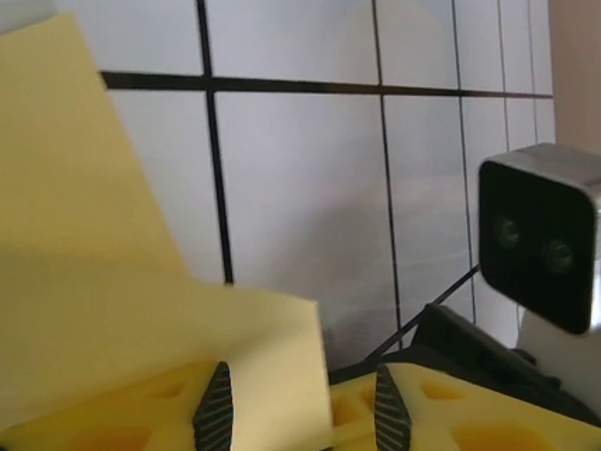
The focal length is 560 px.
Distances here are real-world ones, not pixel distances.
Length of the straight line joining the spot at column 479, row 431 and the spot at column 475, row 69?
291 millimeters.
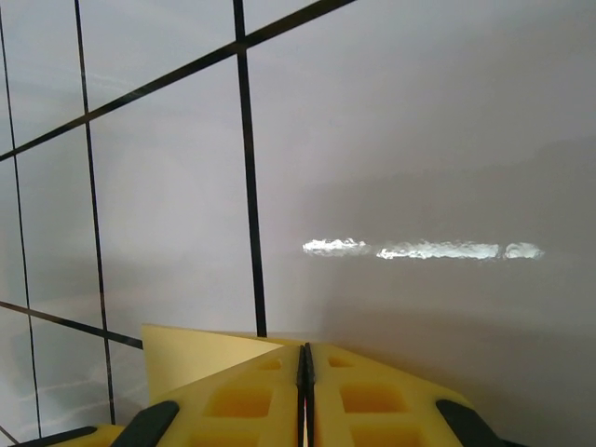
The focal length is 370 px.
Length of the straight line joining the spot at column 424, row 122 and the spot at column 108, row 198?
137 millimeters.
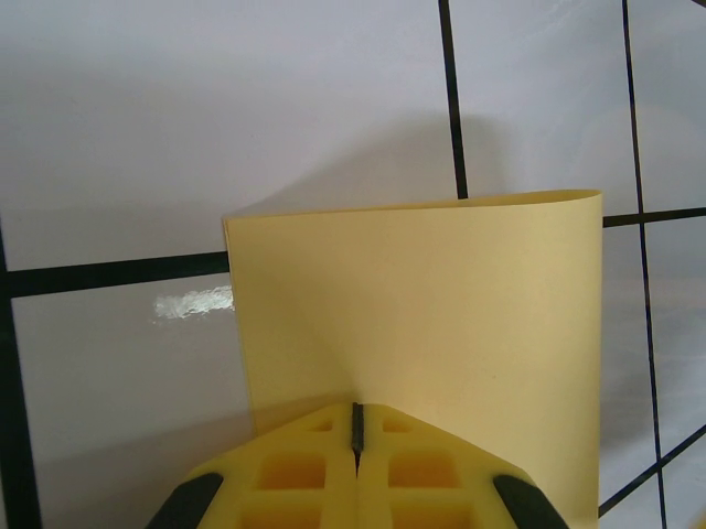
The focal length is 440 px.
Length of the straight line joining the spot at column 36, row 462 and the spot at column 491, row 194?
116 millimeters.
